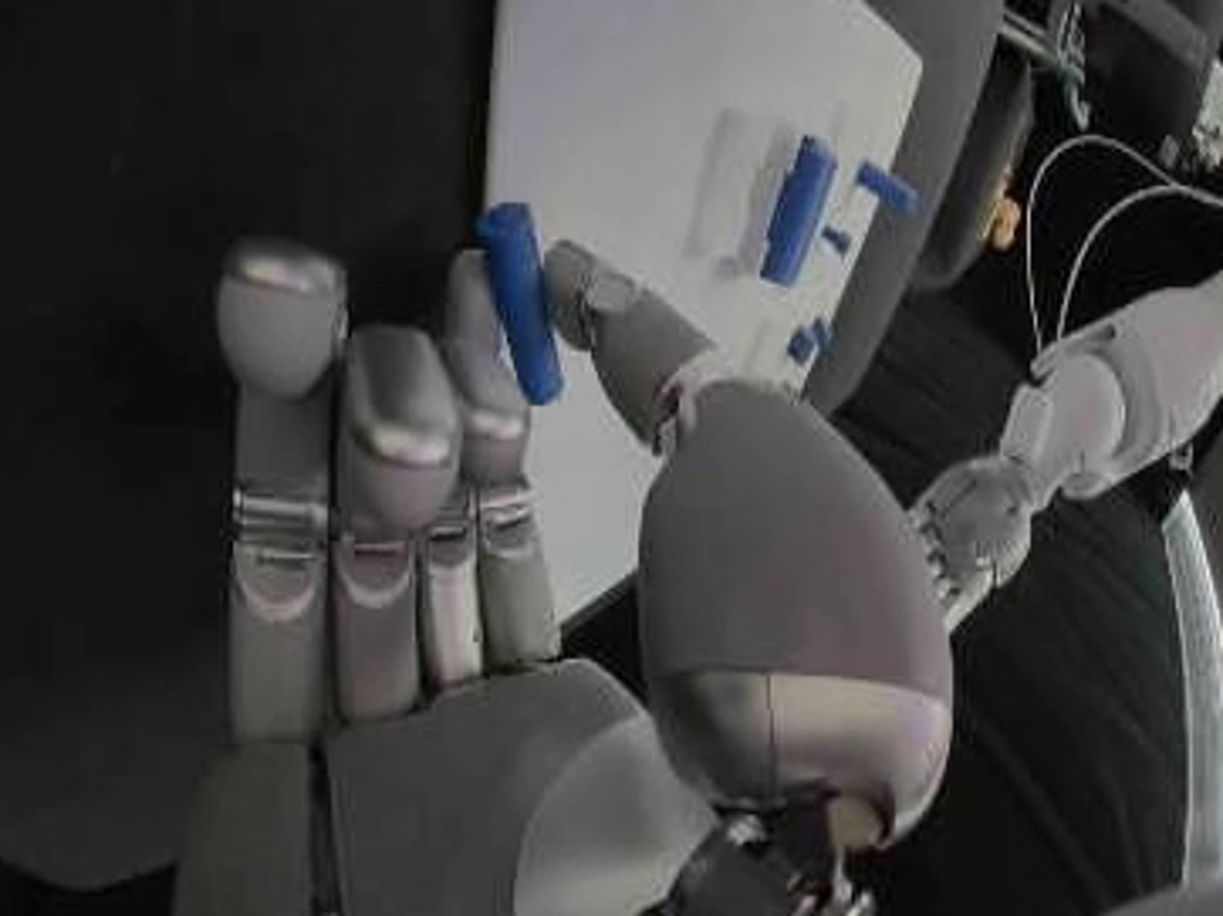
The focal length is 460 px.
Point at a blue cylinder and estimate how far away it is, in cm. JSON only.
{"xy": [799, 211], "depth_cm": 20.0}
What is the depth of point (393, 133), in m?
0.12
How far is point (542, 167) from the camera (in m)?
0.14
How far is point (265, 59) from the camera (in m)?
0.09
